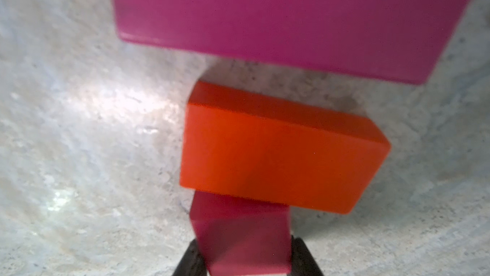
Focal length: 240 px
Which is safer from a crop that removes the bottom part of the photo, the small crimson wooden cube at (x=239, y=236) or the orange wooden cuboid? the orange wooden cuboid
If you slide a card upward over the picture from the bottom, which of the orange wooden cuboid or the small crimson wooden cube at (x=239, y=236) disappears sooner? the small crimson wooden cube
